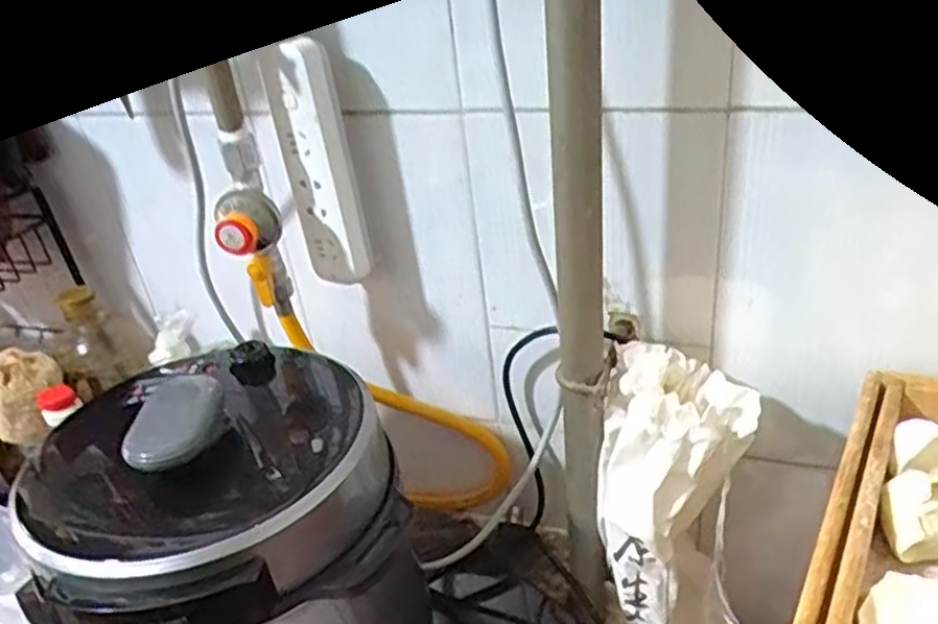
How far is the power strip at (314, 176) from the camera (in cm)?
62.2
